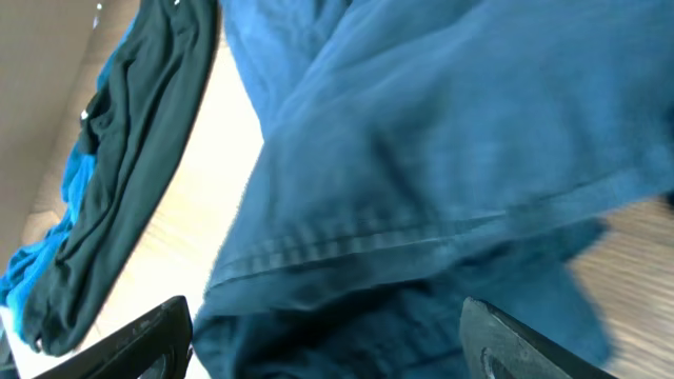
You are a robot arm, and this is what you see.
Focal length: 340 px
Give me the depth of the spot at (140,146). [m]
~0.400 m
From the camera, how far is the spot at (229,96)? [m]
~0.352 m
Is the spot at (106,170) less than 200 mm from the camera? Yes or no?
no
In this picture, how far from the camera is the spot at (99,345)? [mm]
~63 mm
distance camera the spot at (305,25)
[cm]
~26.7 cm
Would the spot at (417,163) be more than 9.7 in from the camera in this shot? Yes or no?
no
